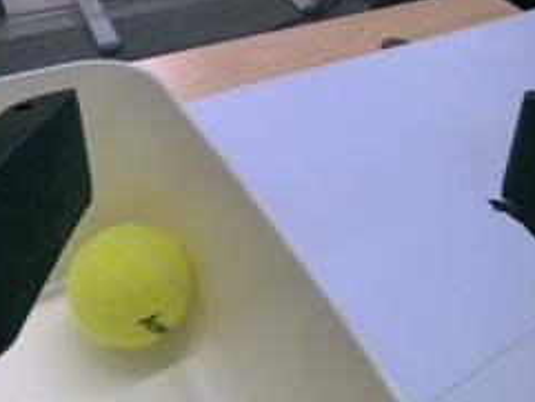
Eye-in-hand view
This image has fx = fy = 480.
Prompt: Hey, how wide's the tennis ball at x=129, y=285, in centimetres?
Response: A gripper closing on the tennis ball at x=129, y=285 needs an opening of about 6.6cm.

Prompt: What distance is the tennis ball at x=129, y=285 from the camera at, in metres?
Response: The camera sees the tennis ball at x=129, y=285 at a depth of 0.243m.

